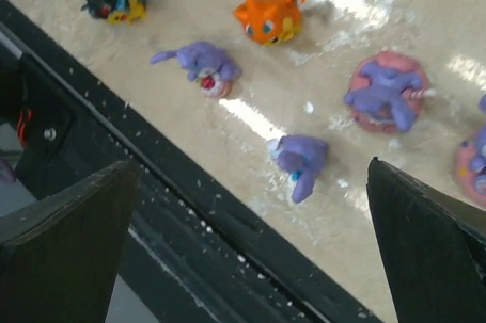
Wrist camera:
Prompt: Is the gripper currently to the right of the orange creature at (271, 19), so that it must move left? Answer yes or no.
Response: no

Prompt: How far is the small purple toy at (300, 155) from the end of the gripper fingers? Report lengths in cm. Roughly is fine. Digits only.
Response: 17

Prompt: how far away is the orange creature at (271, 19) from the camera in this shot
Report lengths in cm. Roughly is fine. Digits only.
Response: 33

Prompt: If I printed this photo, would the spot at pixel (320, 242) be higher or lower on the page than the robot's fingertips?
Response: lower

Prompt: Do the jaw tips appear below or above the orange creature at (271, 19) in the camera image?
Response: below

